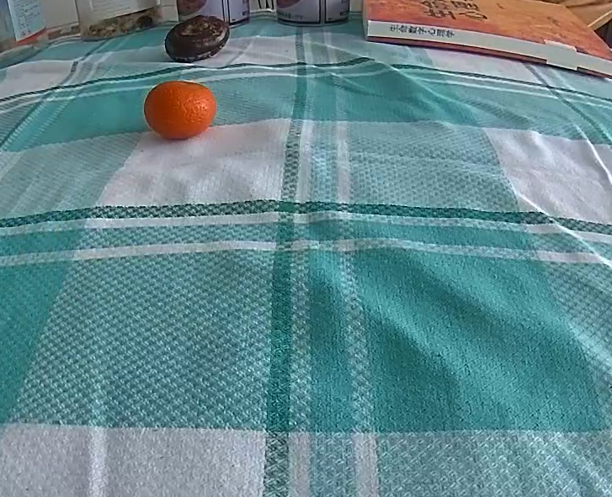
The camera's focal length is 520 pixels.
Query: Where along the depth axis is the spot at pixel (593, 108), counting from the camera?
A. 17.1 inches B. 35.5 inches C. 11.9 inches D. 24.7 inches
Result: C
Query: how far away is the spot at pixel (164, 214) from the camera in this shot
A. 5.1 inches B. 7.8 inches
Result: B
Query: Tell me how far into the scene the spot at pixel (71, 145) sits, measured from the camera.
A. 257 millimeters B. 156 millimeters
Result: A
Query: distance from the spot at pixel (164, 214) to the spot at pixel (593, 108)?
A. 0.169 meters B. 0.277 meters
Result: B
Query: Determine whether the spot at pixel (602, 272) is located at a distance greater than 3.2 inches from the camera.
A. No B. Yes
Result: B
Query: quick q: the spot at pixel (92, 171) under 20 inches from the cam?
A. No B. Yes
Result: B
